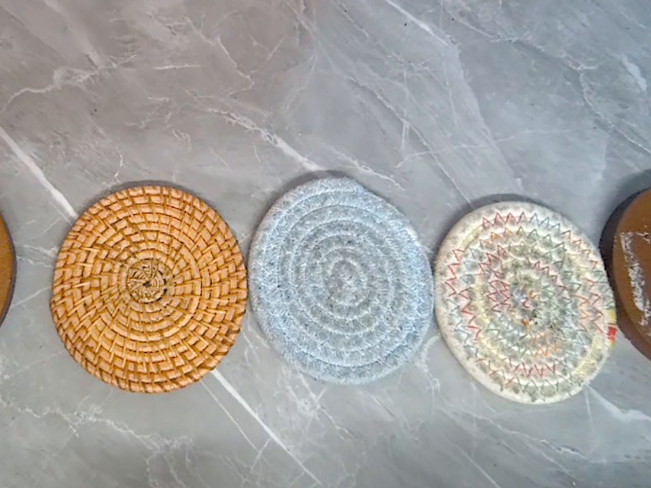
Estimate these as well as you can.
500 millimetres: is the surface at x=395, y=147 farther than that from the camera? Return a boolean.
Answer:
false
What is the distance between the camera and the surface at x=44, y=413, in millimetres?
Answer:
roughly 255 millimetres
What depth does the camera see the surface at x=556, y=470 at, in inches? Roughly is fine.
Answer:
roughly 13 inches
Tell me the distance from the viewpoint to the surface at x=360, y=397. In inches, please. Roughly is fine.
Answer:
roughly 12 inches
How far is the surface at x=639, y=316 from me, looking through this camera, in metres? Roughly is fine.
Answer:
roughly 0.35 metres
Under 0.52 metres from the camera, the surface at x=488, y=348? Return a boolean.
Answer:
true
